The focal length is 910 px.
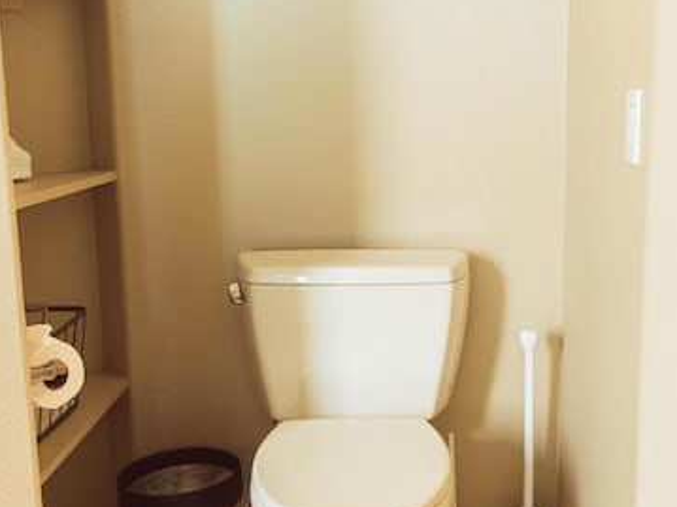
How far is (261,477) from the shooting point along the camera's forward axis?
5.35 ft

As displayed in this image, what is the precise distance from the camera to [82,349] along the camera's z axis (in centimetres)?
208

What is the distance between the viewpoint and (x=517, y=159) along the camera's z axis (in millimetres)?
2041

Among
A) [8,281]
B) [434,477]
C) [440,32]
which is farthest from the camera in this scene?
[440,32]

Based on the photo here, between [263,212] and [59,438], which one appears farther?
[263,212]

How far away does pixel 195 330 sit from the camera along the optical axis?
2.11 meters

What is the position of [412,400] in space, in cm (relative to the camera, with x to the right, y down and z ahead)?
(16, 32, 194)

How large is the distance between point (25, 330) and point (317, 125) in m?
0.92

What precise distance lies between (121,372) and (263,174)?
567mm

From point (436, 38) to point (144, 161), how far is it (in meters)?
0.71

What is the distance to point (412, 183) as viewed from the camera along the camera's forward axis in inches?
81.1

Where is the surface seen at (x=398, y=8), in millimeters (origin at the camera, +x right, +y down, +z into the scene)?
(133, -539, 2005)

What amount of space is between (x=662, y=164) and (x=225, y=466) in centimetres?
121

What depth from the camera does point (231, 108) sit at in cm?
205

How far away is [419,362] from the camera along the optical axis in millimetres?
1917

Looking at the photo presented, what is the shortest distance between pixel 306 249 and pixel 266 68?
0.41 metres

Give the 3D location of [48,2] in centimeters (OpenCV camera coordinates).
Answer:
(-63, -54, 198)

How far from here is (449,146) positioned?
2.05 metres

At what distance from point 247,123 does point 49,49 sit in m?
0.45

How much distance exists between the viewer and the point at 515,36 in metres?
2.00

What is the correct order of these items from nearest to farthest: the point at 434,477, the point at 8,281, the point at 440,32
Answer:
the point at 8,281 → the point at 434,477 → the point at 440,32

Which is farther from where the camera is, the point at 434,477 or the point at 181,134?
the point at 181,134

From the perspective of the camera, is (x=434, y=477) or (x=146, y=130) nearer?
(x=434, y=477)
